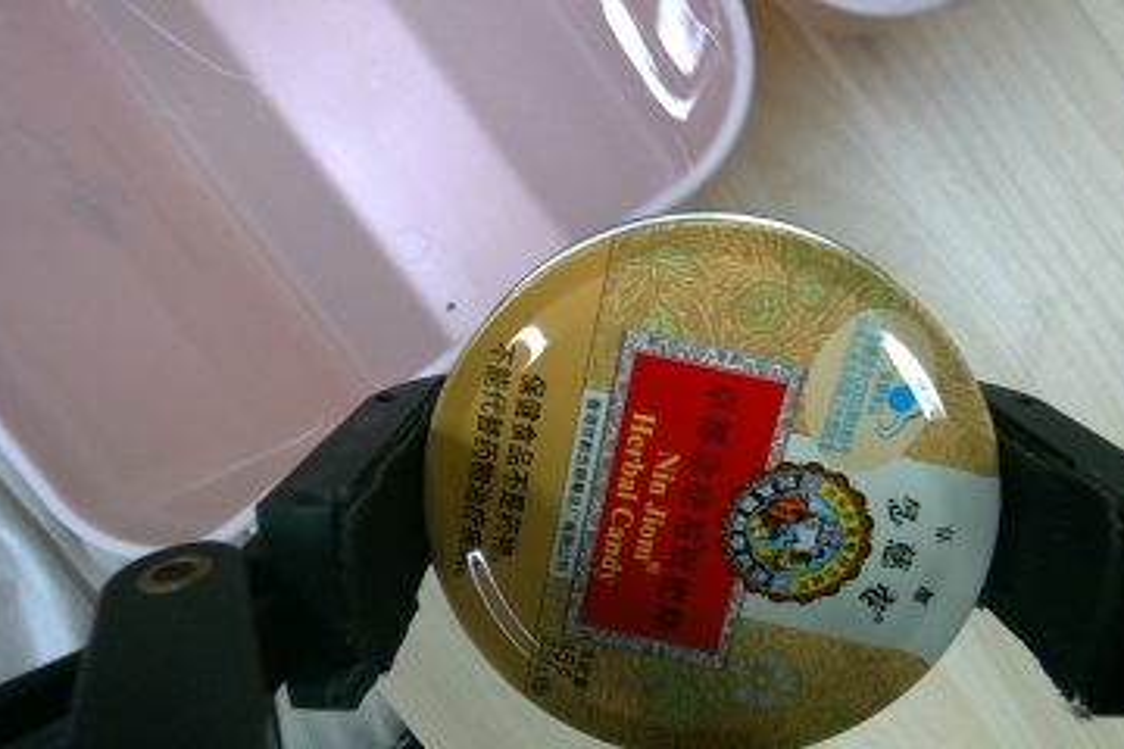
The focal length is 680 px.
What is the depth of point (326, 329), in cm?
25.4
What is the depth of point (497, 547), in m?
0.07
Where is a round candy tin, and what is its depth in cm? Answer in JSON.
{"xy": [713, 504], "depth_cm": 7.1}
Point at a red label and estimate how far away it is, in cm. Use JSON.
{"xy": [700, 413], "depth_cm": 6.9}
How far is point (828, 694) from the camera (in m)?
0.08
